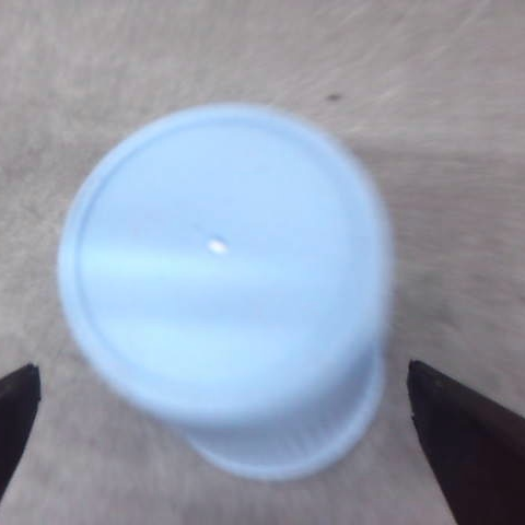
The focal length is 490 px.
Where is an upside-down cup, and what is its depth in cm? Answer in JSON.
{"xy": [224, 291], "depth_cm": 8.0}
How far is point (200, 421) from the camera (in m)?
0.07
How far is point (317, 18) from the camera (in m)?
0.23
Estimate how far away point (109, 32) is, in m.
0.25
